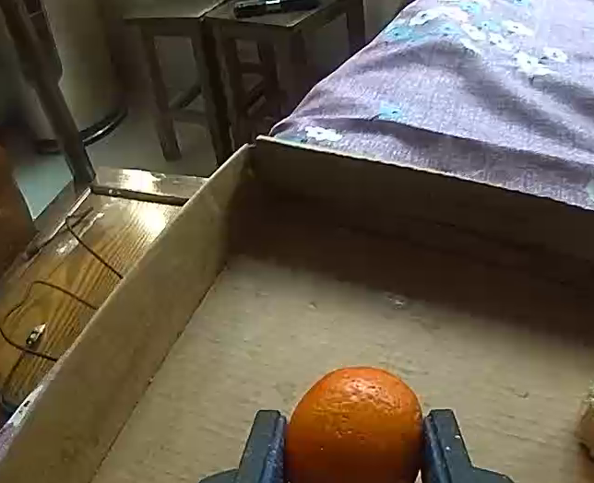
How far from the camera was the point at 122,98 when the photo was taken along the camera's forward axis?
1941 millimetres

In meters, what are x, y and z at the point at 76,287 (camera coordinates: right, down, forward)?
(-0.261, 0.050, 0.631)

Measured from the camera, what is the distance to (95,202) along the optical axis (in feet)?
2.452

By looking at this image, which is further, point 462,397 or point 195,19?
point 195,19

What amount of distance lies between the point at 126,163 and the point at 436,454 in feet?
5.795

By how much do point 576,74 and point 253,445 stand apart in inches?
15.07

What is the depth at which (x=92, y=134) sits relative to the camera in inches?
72.60

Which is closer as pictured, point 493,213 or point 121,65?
point 493,213

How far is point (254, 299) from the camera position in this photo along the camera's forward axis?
9.02 inches

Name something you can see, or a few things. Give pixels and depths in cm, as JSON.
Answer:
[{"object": "orange mandarin", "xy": [353, 443], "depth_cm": 10.4}, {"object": "shallow cardboard box", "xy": [172, 303], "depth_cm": 21.2}]

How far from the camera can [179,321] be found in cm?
21.7

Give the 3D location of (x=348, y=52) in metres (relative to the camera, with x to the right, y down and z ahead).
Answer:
(0.131, -0.519, 1.485)

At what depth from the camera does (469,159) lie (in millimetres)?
299

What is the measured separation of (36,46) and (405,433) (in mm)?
724

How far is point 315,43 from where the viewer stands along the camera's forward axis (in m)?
1.496

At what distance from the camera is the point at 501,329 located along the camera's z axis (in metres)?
0.208

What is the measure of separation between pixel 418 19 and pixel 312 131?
0.174 m

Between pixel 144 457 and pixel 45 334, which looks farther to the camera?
pixel 45 334
